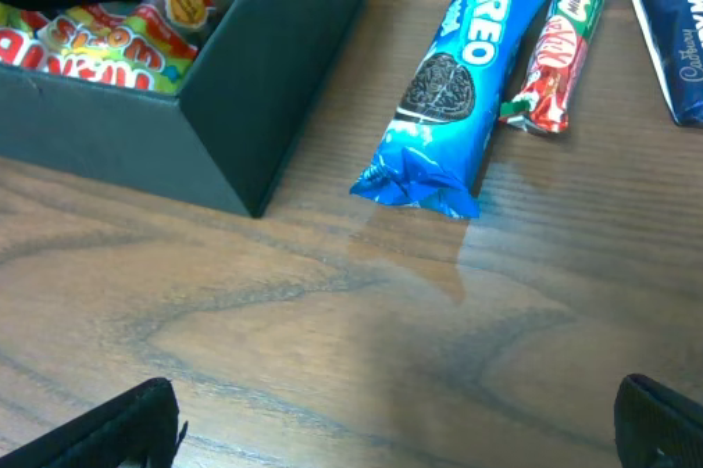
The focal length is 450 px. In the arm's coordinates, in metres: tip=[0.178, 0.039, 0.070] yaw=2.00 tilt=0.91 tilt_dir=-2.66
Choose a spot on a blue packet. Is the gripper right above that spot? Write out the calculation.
Blue packet: pixel (700, 81)
Spot straight below the gripper: (402, 442)
Error right in the picture ≈ 0.144 m
Error up in the picture ≈ 0.158 m
Picture right, in the arm's axes = (cos(yaw), sin(yaw)) = (cos(2.00), sin(2.00)) = (-0.416, 0.909)
Picture up, in the arm's axes = (-sin(yaw), cos(yaw)) = (-0.909, -0.416)
Move = error right × picture right + error up × picture up = 0.144 × (-0.416, 0.909) + 0.158 × (-0.909, -0.416) = (-0.204, 0.065) m
Goal = tip + move = (0.178, 0.039) + (-0.204, 0.065) = (-0.026, 0.104) m
Distance to move = √((-0.204)² + 0.065²) = 0.214 m
Lined up (within 0.02 m)? 0.214 ≥ 0.02, so no
